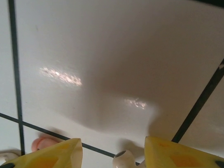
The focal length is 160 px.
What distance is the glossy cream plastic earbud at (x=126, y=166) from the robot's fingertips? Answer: Around 1.6cm
